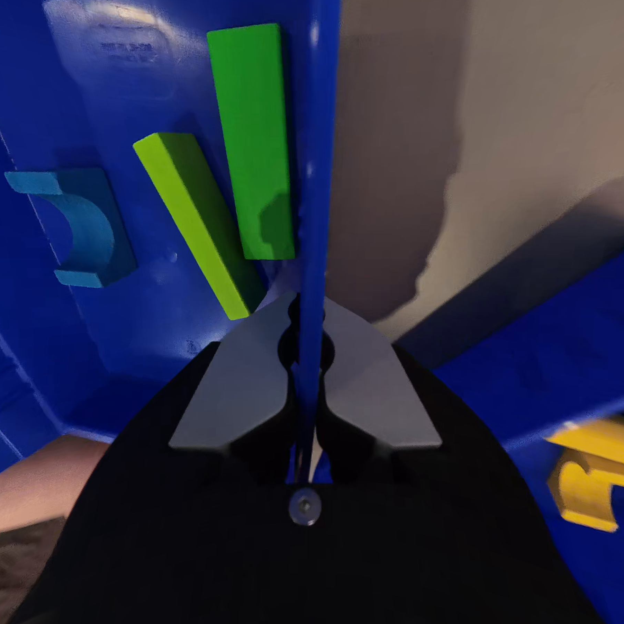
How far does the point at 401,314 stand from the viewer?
0.221 m

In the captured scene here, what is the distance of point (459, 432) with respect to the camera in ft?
0.222

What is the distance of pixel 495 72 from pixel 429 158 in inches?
1.82

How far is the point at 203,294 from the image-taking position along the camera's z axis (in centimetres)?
18.8

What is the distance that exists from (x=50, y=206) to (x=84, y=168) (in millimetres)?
43

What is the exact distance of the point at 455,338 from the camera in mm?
216

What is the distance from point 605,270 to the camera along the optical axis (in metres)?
0.161

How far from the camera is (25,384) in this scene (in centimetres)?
18.8

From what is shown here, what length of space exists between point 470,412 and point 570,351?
0.105 metres

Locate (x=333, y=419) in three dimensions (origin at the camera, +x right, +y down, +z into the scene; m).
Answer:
(0.005, 0.027, 0.071)

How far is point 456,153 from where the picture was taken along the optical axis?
0.541 feet

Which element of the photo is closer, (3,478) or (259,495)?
(259,495)

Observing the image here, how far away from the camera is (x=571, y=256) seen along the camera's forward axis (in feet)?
0.561

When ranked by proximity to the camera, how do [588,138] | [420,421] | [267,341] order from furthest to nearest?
[588,138] → [267,341] → [420,421]

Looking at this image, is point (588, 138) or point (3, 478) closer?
point (588, 138)

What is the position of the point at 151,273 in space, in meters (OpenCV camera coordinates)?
(-0.107, -0.026, 0.184)

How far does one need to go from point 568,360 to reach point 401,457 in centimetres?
12.3
